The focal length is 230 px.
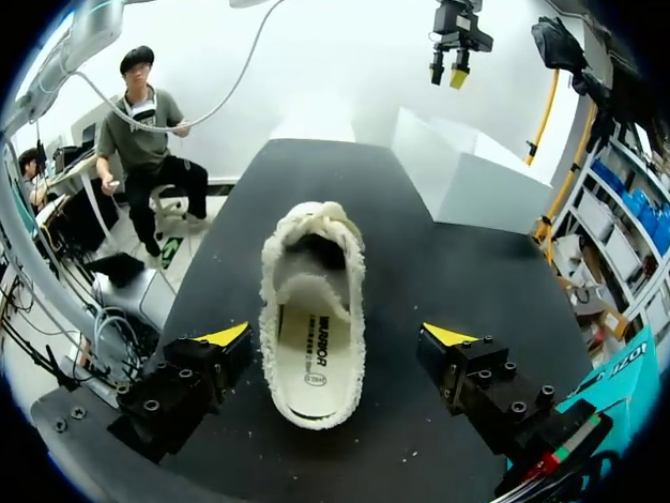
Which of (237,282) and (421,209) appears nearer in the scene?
(237,282)

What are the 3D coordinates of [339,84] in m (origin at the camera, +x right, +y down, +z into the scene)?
(0.025, -1.048, 1.135)

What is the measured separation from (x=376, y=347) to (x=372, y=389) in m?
0.04

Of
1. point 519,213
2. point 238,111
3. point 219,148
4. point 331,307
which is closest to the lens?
point 331,307

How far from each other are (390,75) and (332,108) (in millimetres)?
446

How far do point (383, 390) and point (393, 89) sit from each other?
1.55 metres

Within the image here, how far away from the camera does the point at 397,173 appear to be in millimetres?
510

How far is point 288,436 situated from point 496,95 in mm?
1994

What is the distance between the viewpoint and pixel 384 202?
16.11 inches

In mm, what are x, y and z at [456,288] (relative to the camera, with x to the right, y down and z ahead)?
(167, 51, 278)

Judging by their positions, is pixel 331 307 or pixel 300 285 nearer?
pixel 300 285

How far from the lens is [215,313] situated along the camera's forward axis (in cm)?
22.0

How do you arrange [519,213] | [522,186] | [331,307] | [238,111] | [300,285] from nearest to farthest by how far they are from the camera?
[300,285], [331,307], [522,186], [519,213], [238,111]

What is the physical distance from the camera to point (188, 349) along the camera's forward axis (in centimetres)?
6.9

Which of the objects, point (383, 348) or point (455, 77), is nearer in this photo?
point (383, 348)

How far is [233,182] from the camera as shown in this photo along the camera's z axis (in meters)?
1.62

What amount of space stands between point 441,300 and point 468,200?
20.4 cm

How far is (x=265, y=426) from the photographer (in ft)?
0.48

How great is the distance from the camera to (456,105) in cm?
116.4

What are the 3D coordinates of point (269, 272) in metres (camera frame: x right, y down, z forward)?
(-0.045, 0.014, 0.149)

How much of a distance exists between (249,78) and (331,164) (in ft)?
3.92

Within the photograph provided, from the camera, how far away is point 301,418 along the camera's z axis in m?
0.12

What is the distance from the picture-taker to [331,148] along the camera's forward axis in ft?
1.96
